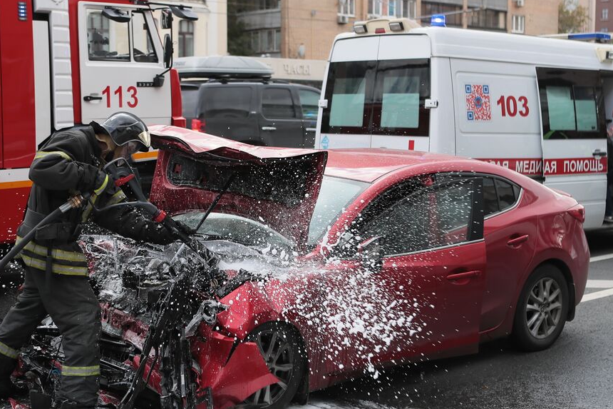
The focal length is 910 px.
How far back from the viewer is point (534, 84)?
416 inches

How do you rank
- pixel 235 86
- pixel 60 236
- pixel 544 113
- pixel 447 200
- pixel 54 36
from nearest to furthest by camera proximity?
pixel 60 236
pixel 447 200
pixel 54 36
pixel 544 113
pixel 235 86

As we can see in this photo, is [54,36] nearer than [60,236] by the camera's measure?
No

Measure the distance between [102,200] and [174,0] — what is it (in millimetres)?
40341

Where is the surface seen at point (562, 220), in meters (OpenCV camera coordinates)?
(1.89, 0.12, 6.92)

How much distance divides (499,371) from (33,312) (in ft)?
10.5

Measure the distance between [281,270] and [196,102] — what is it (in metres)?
12.5

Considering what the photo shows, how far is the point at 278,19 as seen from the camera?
185 ft

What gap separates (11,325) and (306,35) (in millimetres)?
53120

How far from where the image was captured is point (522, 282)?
6.53 metres

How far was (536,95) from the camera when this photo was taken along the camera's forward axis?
10574 mm

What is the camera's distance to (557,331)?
7024 millimetres

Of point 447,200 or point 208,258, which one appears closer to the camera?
point 208,258

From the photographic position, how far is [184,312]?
4689 mm

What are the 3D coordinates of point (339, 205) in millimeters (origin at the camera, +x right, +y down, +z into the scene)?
(204, 5, 5701)

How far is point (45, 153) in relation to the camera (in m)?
4.86

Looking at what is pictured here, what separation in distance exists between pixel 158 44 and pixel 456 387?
200 inches

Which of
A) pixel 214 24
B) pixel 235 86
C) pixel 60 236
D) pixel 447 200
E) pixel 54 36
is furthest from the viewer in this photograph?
pixel 214 24

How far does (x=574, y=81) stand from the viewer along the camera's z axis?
11.1m

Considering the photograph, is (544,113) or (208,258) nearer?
(208,258)

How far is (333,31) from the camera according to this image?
58574mm

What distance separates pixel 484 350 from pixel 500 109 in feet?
13.0

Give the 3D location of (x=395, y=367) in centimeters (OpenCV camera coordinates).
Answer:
(58, 106, 599)
